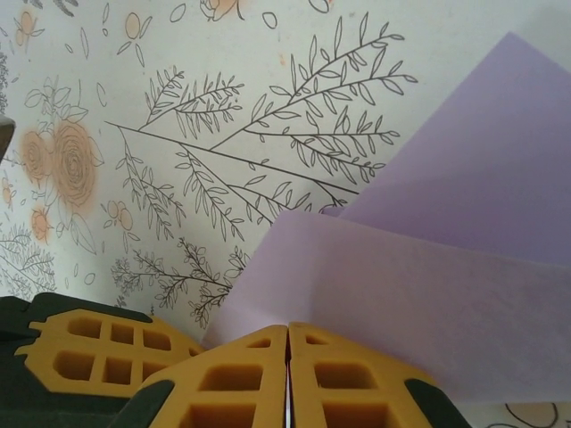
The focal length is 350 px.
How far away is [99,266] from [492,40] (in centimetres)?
17.9

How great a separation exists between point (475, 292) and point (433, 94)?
4.4cm

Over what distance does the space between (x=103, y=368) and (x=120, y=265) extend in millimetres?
69

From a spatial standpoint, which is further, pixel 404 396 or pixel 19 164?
pixel 19 164

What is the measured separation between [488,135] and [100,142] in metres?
0.15

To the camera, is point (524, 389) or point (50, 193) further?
point (50, 193)

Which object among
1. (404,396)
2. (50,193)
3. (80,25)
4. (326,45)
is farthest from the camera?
(50,193)

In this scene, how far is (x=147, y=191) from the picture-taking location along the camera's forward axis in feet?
0.47

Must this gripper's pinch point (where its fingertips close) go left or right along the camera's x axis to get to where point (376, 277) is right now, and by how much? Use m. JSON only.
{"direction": "right", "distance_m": 0.019}

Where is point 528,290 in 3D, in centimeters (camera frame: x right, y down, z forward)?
(4.5, 1.4, 6.5)

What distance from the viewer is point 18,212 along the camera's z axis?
21.8cm

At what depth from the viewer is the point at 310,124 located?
0.320ft

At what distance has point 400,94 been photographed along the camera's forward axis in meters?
0.08

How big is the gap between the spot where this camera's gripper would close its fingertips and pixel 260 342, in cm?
1.5

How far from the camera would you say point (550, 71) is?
0.221 ft

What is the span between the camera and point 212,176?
121mm

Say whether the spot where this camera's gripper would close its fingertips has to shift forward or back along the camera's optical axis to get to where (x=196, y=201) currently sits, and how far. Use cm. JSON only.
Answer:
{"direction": "forward", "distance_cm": 3.3}

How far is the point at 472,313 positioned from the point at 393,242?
0.02 m

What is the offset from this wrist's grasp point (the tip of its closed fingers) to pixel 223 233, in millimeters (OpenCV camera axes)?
(-22, -27, 28)

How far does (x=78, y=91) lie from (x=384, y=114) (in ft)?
0.48

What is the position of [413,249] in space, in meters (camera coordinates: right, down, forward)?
(0.026, 0.007, 0.073)

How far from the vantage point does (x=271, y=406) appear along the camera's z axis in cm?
5.7

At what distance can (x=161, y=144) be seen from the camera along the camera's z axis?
13.3cm

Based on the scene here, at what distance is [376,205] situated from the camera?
89 mm

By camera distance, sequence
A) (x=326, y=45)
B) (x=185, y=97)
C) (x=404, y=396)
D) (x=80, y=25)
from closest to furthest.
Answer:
1. (x=404, y=396)
2. (x=326, y=45)
3. (x=185, y=97)
4. (x=80, y=25)

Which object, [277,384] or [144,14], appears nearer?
[277,384]

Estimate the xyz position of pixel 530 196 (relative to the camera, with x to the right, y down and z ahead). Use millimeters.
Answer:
(48, -3, 69)
